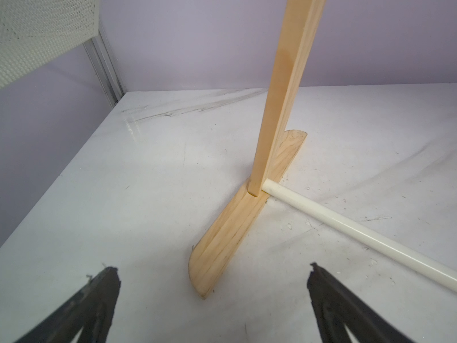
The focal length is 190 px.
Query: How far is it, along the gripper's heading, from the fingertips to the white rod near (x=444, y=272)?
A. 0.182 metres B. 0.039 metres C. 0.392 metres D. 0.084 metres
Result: B
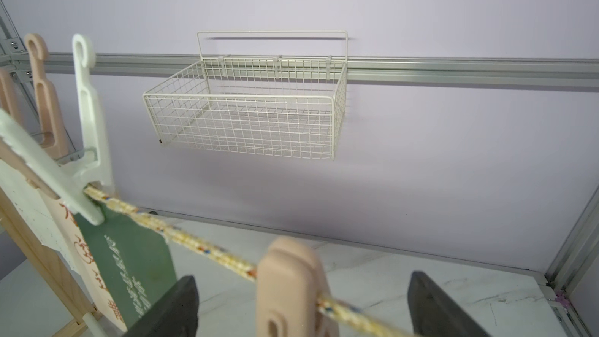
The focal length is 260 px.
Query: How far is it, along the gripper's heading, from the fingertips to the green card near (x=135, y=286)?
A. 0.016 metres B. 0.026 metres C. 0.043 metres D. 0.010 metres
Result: C
